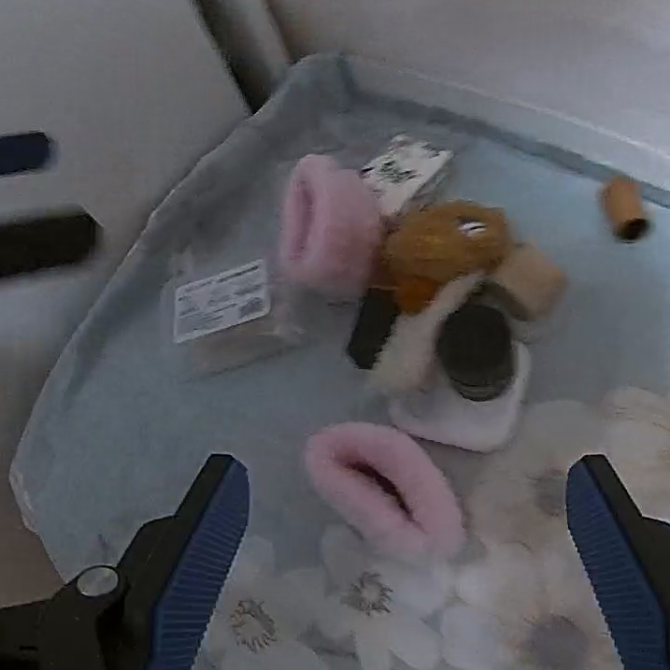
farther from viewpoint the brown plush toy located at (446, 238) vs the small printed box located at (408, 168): small printed box
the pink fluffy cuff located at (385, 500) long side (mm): 82
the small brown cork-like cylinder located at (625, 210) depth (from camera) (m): 0.298
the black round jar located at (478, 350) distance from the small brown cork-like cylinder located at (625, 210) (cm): 12.6
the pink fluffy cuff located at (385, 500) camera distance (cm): 24.5
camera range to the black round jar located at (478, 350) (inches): 9.8
